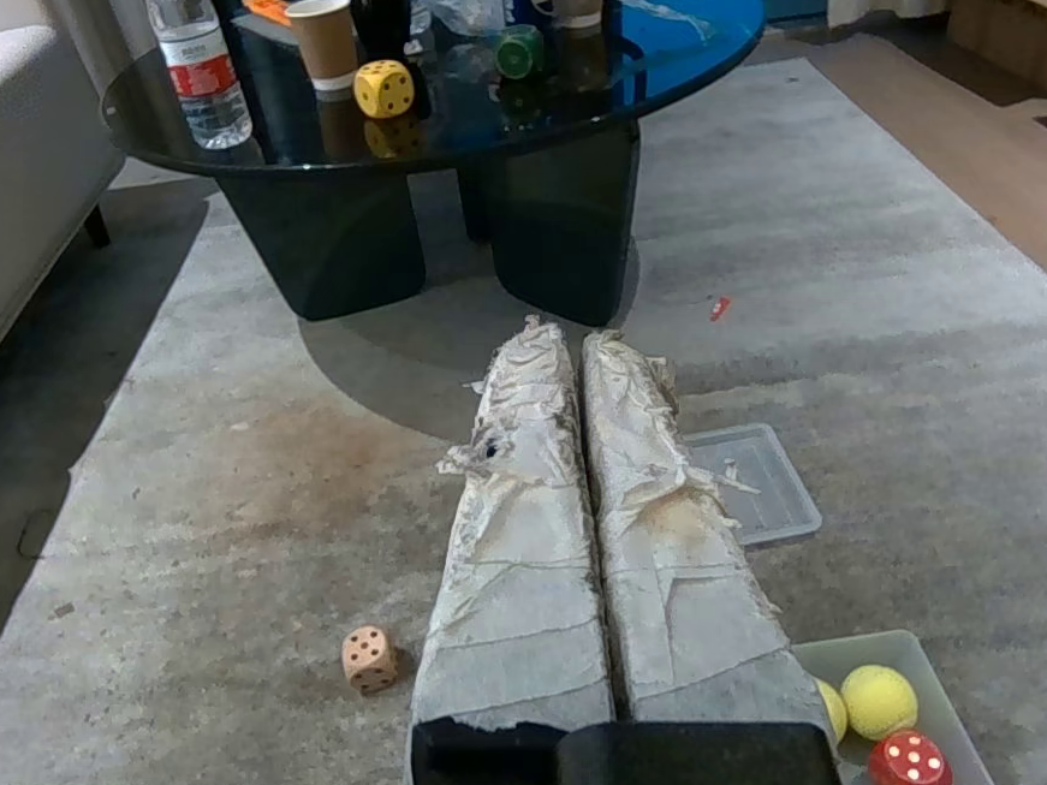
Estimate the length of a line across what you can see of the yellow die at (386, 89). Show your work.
Real size ≈ 6.6 cm
Endpoints: (355, 89), (414, 89)
Size in the image = 414 - 355 = 59 px
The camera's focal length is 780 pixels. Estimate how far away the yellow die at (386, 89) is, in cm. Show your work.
Depth = focal length * real size / size in the image = 780 * 6.6 / 59 = 87.3 cm
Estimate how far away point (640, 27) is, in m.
1.016
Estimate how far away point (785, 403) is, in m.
1.072
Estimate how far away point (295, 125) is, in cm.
89.8
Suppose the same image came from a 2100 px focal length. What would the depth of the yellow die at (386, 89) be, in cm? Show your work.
Depth = focal length * real size / size in the image = 2100 * 6.6 / 59 = 234.9 cm
